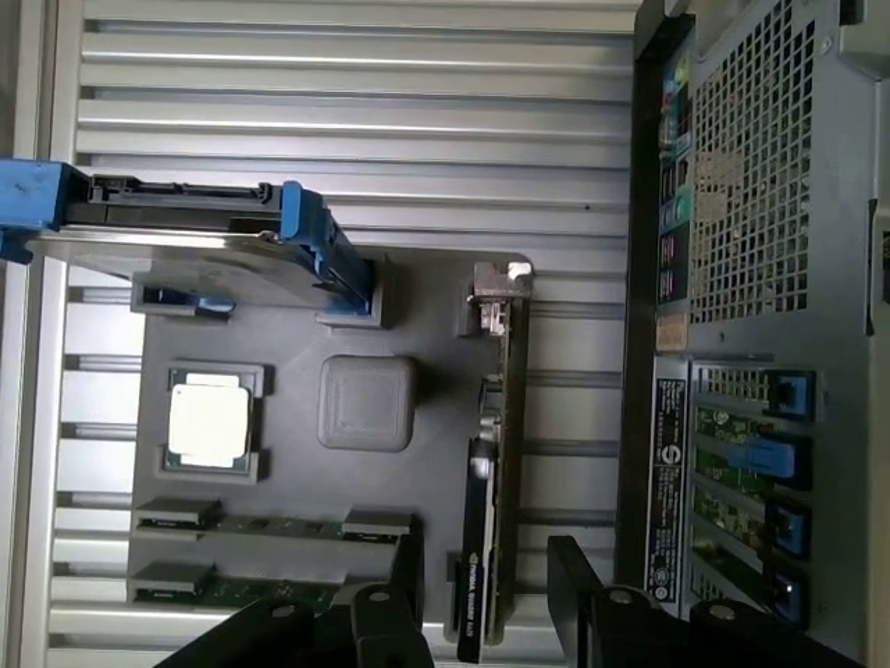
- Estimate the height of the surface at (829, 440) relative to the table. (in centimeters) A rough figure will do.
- 16 cm
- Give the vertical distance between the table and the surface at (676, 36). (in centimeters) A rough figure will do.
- 5 cm
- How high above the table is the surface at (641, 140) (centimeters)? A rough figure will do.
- 2 cm
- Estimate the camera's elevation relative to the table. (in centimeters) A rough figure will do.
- 32 cm
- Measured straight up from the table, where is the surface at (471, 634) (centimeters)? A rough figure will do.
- 8 cm
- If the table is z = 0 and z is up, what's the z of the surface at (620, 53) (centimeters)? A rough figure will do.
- 0 cm
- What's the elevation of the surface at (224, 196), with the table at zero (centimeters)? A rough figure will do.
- 16 cm
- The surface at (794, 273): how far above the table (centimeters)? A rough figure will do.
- 14 cm
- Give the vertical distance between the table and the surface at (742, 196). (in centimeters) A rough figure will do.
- 10 cm
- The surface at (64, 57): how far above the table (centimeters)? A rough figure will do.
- 0 cm
